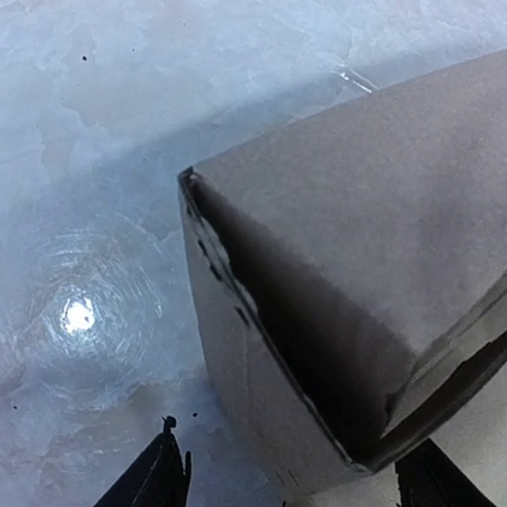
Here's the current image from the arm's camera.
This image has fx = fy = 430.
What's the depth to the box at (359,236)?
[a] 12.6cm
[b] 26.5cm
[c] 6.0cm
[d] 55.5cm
[c]
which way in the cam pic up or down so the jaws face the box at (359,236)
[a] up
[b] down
[a]
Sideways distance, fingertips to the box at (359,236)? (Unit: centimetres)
0.9cm to the right
